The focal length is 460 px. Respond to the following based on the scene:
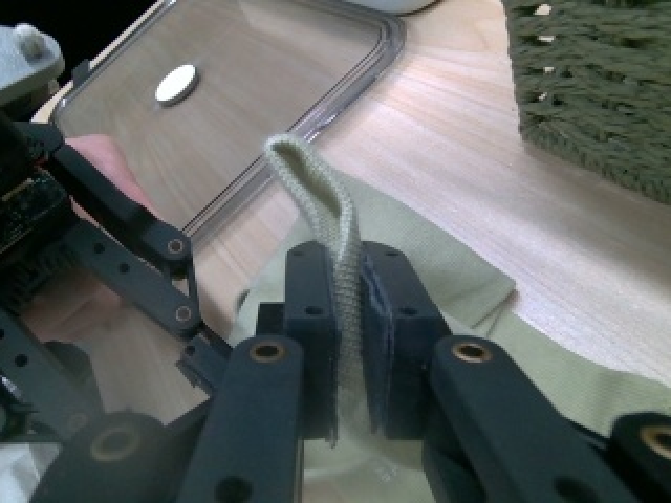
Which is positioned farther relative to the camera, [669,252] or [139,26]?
[139,26]

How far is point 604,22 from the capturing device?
4.56 inches

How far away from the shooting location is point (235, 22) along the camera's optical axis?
0.333 m

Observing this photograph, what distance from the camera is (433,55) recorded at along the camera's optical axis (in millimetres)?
224

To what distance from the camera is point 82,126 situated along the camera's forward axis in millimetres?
359

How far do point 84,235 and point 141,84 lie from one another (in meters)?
0.262

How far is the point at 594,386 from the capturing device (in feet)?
0.417

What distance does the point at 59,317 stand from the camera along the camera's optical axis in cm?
16.3

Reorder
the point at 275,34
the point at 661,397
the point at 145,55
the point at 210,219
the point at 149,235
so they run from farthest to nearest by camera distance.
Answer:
the point at 145,55
the point at 275,34
the point at 210,219
the point at 149,235
the point at 661,397

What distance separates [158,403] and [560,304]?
0.155 meters

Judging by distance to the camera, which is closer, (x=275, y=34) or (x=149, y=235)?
(x=149, y=235)

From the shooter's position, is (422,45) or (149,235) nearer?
(149,235)

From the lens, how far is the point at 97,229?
0.136 m

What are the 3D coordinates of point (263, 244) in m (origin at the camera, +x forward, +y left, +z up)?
(0.206, 0.033, 0.003)

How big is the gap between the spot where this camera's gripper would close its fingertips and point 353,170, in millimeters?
103

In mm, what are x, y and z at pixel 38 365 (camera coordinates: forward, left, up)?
(118, 81, -31)

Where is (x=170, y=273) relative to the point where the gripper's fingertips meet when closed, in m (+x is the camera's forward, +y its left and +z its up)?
(0.030, 0.053, -0.001)

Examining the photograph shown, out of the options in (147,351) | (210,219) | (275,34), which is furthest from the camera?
(275,34)

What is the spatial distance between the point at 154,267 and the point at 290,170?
2.18 inches

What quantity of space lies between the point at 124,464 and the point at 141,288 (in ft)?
0.308

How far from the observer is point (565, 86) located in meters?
0.141

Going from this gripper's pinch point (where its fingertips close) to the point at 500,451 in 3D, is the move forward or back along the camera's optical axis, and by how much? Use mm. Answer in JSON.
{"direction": "back", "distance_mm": 62}

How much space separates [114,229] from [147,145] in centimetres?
17.3

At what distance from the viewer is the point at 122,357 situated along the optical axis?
0.207 m

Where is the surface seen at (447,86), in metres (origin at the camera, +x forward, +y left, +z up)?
(0.209, -0.050, 0.074)

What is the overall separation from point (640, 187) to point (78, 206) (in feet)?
0.584

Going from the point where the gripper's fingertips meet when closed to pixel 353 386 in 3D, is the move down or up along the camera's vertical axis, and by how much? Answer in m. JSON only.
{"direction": "down", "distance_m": 0.023}
